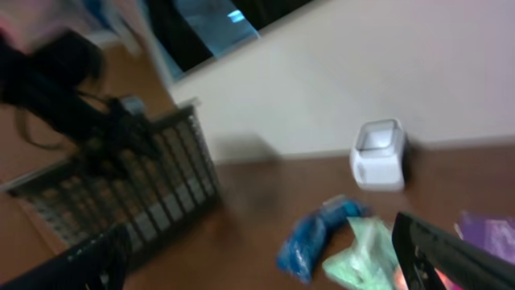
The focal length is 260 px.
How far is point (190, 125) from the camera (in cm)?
64.1
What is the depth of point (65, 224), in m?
0.46
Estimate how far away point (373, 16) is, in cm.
51.4
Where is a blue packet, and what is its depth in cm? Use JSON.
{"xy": [302, 246], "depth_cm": 37.4}
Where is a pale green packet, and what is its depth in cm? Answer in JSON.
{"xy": [360, 268], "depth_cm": 29.4}
